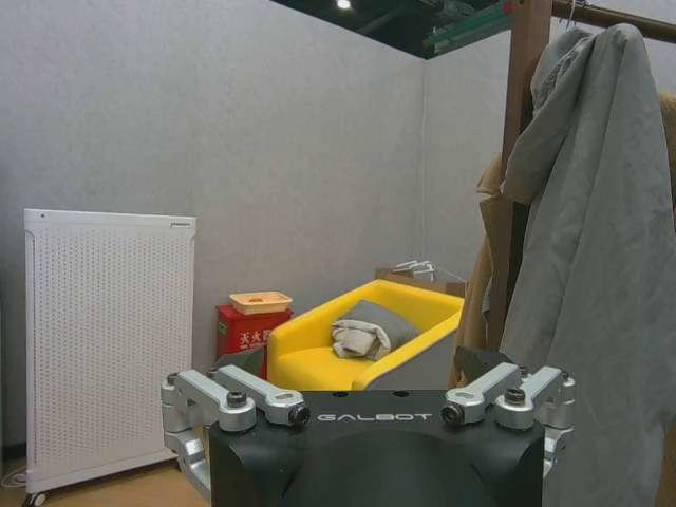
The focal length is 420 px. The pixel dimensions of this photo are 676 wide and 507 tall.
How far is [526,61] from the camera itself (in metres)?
0.573

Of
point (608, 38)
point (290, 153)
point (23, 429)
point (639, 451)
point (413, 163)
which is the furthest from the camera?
point (413, 163)

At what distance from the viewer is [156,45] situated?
188.7cm

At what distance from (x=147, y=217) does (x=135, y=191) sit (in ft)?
1.332

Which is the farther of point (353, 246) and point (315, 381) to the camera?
point (353, 246)

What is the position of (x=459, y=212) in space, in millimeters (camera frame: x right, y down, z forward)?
(749, -296, 2619)

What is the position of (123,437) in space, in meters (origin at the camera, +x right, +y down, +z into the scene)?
(-0.861, 0.704, 1.632)

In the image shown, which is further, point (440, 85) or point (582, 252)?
point (440, 85)

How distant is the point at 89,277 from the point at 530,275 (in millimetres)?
1522

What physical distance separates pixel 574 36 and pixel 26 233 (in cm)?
160.8

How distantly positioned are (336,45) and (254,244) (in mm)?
1265

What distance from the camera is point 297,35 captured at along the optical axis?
7.486 feet

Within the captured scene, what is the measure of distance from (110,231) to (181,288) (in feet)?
1.124

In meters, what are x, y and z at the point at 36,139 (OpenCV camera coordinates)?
(-1.234, -0.487, 1.669)

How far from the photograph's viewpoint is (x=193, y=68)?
1.988m

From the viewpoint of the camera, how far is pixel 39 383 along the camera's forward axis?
1.452m

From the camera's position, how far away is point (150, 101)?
1898mm

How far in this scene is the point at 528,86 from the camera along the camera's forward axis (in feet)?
1.891

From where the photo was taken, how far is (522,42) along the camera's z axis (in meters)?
0.577

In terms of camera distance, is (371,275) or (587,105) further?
(371,275)

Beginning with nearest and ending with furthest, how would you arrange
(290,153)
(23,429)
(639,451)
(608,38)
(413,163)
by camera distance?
(639,451) < (608,38) < (23,429) < (290,153) < (413,163)

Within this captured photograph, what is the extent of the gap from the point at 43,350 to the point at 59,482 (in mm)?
515

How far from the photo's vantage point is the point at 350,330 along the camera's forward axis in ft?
6.863
